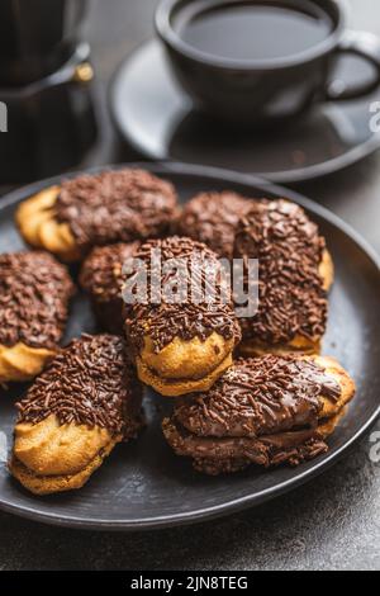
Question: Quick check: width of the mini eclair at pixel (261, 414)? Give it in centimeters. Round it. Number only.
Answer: 4

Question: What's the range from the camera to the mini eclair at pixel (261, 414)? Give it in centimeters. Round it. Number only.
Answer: 46

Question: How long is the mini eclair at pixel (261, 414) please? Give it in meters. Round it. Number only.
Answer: 0.07

